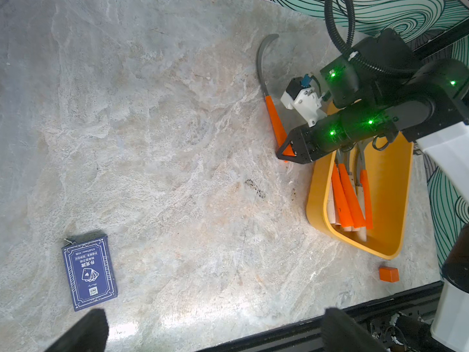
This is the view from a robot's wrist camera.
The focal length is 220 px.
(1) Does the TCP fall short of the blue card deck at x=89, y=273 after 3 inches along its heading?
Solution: Yes
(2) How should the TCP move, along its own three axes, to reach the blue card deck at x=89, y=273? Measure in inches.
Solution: Using the gripper's own axes, the move from the fingertips to the blue card deck at x=89, y=273 is 7.4 inches to the left, 6.6 inches down and 7.2 inches forward.
